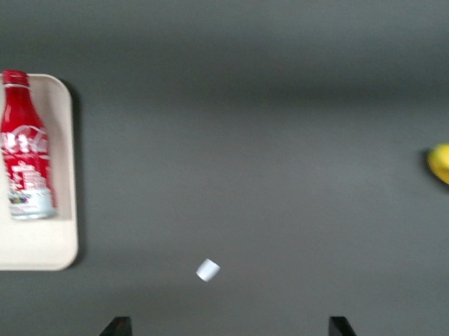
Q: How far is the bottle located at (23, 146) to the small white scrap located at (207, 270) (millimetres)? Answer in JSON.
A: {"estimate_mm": 289}
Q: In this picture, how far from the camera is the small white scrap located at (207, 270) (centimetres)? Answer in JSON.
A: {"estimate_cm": 48}
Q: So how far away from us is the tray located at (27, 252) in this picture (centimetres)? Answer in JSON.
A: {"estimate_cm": 48}
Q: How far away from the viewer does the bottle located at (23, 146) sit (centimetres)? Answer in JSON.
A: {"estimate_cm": 42}
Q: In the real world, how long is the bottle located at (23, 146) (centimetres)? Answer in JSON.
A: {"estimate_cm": 19}
